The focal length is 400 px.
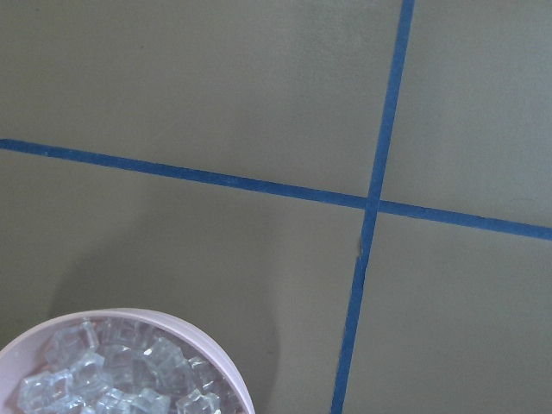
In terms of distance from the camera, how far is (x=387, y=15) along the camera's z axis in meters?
0.335

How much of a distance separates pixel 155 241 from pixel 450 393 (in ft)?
0.923

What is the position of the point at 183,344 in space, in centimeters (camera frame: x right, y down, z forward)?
(-6.8, 10.0, 28.8)

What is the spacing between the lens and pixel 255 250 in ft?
1.125

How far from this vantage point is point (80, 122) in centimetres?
35.3

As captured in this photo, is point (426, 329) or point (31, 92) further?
point (31, 92)

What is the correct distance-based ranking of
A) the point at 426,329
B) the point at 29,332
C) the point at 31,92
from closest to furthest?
1. the point at 29,332
2. the point at 426,329
3. the point at 31,92

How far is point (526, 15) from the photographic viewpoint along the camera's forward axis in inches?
12.88

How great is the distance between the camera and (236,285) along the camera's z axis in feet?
1.129

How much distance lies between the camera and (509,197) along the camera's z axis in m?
0.329

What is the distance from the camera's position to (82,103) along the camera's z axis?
1.158 feet

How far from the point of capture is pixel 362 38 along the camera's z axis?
336 mm

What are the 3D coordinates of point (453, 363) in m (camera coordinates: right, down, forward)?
(0.147, 0.132, 0.333)

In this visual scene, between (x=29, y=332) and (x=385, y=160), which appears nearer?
(x=29, y=332)

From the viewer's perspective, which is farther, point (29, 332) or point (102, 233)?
point (102, 233)

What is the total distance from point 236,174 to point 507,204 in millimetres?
227

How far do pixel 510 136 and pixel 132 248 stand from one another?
334mm

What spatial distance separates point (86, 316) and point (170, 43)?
0.234 m

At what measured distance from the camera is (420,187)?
333mm

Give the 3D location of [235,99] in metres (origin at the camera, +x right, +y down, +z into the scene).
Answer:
(-0.036, -0.091, 0.344)

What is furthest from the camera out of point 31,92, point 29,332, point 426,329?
point 31,92

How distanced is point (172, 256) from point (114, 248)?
52 mm

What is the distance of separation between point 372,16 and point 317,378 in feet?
1.015
